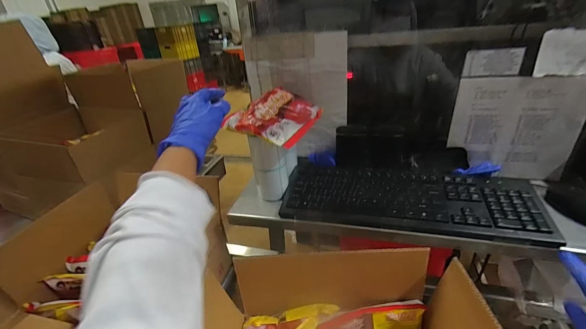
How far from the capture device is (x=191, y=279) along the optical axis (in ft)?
0.748

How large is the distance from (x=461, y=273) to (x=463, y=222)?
0.121 meters

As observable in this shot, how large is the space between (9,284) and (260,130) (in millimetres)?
547

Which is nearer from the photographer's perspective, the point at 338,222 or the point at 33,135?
the point at 338,222

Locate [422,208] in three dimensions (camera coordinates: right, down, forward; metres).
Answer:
(0.226, 0.077, 0.483)

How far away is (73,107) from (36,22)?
84.2cm

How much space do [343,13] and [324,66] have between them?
0.585 metres

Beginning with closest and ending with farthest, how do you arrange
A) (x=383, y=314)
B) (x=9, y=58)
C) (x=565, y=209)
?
(x=383, y=314), (x=565, y=209), (x=9, y=58)

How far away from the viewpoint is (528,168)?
0.562 metres

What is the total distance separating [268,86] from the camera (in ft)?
2.012

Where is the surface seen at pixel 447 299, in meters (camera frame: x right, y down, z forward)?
(0.218, 0.191, 0.390)

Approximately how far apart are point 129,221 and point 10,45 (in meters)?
0.916

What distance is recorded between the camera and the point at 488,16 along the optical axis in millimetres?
454

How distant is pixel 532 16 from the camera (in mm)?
440

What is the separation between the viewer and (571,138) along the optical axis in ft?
1.719

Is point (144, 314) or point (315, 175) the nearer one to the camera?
point (144, 314)

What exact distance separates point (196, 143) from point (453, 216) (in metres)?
0.425

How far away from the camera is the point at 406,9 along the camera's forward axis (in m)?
0.962

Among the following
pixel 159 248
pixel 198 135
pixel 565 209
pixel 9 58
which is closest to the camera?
pixel 159 248

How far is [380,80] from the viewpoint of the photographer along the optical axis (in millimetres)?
1092

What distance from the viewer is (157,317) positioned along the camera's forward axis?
18.7cm

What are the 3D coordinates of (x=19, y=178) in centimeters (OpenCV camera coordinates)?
(-83.0, 4.4, 83.9)

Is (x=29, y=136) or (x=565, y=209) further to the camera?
(x=29, y=136)
